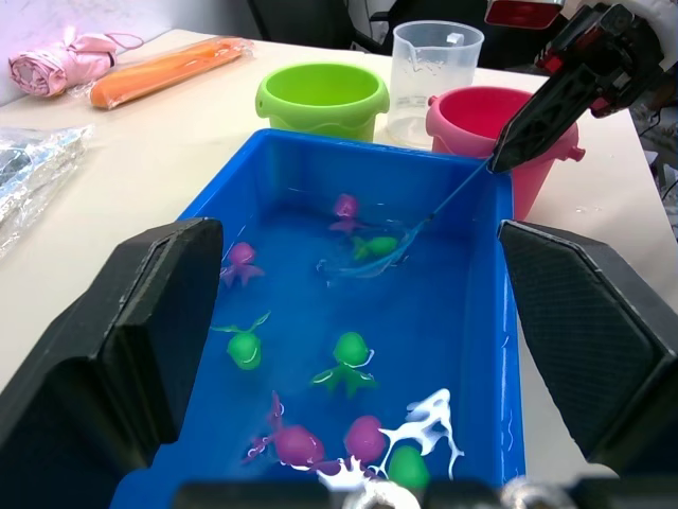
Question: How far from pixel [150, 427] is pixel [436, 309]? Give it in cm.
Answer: 23.2cm

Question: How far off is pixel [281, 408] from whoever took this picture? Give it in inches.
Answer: 8.9in

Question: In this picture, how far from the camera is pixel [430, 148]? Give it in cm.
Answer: 48.8cm

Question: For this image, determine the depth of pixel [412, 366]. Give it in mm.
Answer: 244mm

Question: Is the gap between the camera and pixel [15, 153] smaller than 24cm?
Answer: no

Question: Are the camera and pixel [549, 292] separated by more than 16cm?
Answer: no

